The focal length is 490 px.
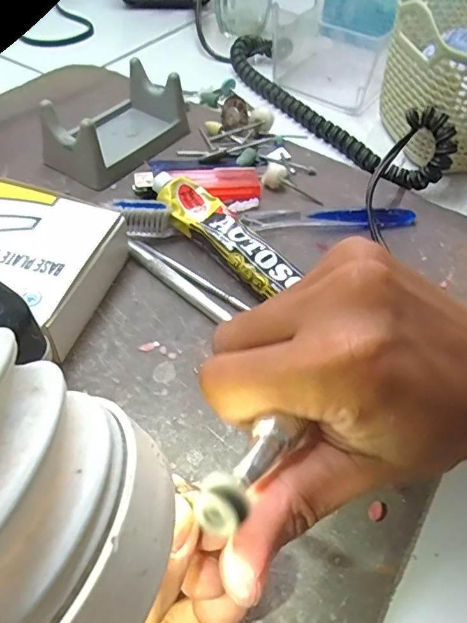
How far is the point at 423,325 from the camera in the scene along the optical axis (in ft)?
0.49

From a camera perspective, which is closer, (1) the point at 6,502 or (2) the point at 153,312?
(1) the point at 6,502

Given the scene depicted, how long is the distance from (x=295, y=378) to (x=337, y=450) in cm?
3.0

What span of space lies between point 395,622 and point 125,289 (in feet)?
0.62

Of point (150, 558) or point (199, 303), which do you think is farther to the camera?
point (199, 303)

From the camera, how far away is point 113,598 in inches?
3.02

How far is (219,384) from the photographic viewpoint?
0.497 ft

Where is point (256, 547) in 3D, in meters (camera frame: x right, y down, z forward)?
(0.006, 0.058, 0.120)

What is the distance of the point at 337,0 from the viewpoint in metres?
0.44

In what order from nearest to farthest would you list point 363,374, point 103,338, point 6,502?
point 6,502 → point 363,374 → point 103,338

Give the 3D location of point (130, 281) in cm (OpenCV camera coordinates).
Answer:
(-5.6, -1.7, 26.6)

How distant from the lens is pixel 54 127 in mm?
307

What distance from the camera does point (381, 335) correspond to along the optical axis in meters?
0.14

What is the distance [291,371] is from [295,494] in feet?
0.11

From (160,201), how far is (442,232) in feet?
0.58

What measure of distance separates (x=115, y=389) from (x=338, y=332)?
0.402ft

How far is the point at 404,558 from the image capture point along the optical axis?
0.600 feet

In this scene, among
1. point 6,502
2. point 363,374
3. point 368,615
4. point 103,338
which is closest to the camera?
point 6,502

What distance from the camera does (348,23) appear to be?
436 mm

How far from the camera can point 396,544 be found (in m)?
0.19

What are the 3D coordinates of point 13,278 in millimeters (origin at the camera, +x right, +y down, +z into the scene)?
(-100, -15, 221)

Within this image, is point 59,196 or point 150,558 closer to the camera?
point 150,558

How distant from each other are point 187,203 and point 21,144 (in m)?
0.14
